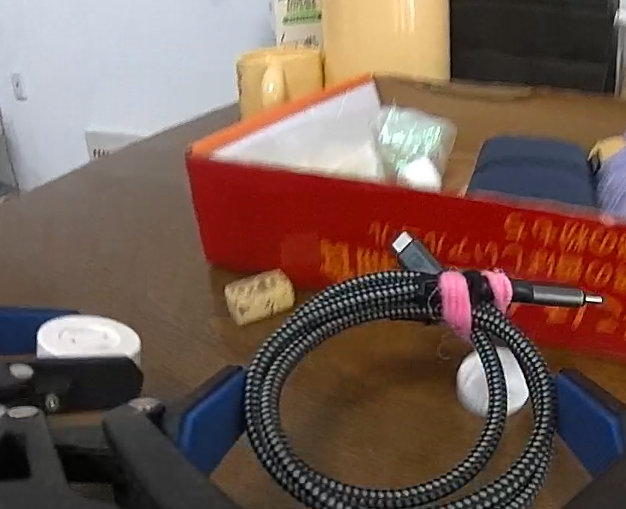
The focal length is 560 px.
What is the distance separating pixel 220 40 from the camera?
99.1 cm

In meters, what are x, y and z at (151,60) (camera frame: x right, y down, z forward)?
(-0.358, -0.408, 1.124)

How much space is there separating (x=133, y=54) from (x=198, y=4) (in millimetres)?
247

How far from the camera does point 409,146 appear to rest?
0.362 metres

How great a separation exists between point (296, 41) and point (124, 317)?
0.498m

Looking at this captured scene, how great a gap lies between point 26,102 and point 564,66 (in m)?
1.550

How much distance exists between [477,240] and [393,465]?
99 mm

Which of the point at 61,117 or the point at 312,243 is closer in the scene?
the point at 312,243

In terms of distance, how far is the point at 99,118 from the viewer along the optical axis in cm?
132.5

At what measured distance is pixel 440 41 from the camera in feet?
1.820

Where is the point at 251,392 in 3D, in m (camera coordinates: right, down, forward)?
(-0.015, 0.032, 0.127)

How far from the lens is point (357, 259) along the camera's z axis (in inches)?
10.63

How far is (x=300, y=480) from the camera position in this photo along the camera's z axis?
0.370ft

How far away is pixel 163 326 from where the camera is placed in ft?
0.950

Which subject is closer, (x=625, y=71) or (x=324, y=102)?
(x=324, y=102)

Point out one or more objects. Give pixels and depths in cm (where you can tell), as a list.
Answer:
- clear packet (414, 145)
- coiled braided cable (403, 409)
- red box (516, 258)
- yellow mug (278, 81): 53.8 cm
- puck (87, 341)
- cork (259, 295): 28.2 cm

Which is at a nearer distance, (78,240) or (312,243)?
(312,243)

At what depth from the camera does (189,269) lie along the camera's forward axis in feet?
1.114
